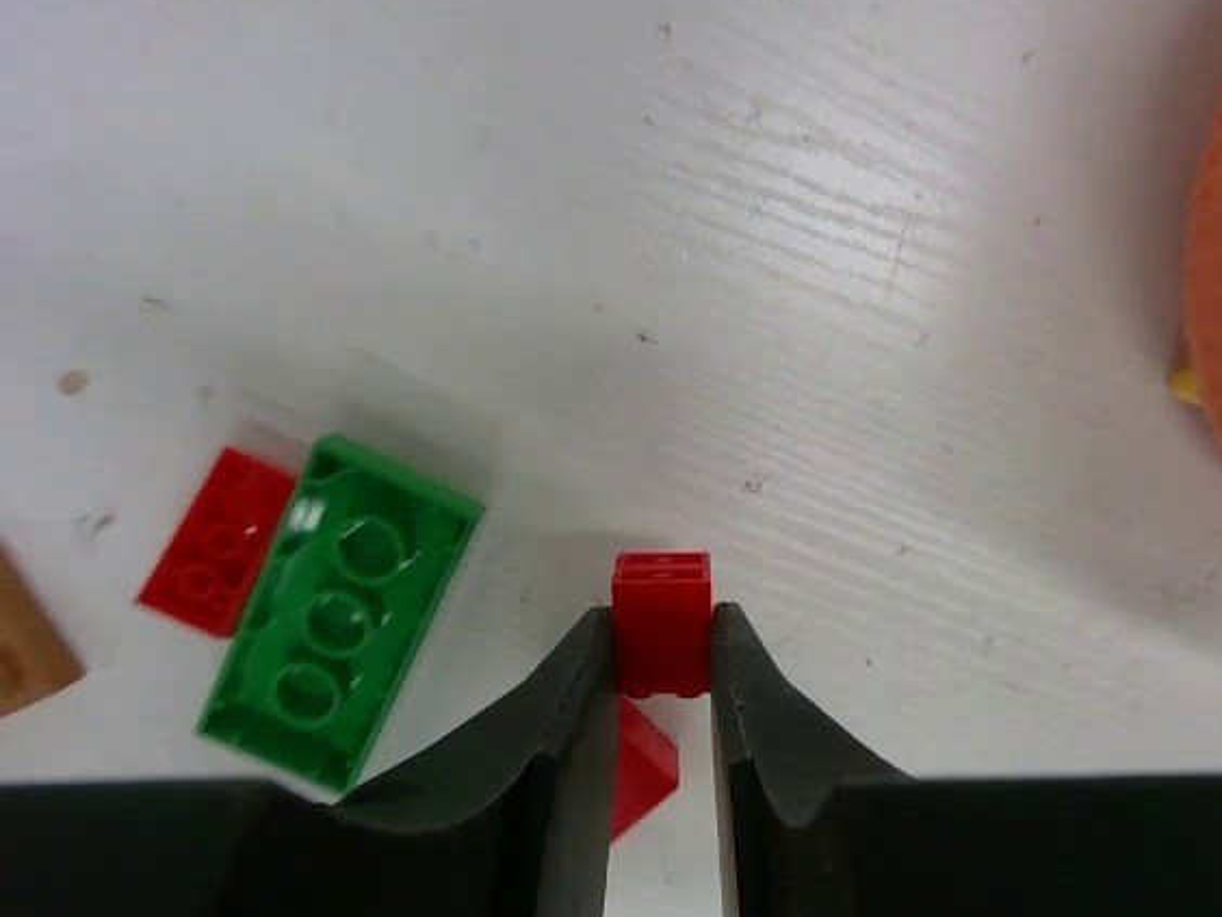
The real-world width of the green brick is close to 3.0 cm.
The range from the camera to the green brick is 15.6 cm.
